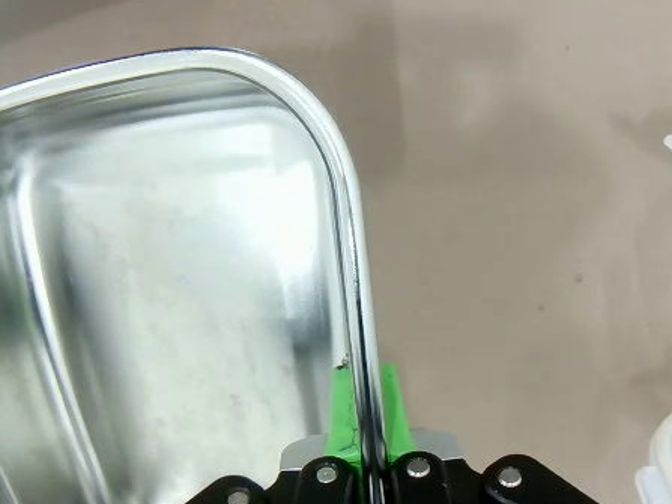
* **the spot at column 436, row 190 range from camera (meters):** 0.278
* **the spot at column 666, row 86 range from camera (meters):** 0.241
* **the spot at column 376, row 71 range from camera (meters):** 0.267
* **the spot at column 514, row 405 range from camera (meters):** 0.302
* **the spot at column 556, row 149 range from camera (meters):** 0.261
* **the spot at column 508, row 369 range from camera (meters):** 0.296
